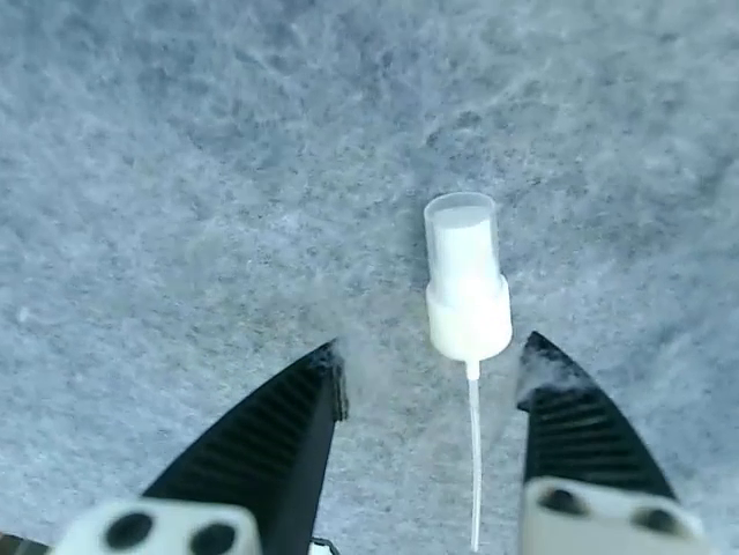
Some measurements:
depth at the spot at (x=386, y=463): 8 inches
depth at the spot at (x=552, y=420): 4 inches
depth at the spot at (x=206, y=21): 5 inches
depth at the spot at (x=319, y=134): 5 inches
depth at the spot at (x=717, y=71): 4 inches
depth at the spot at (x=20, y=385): 8 inches
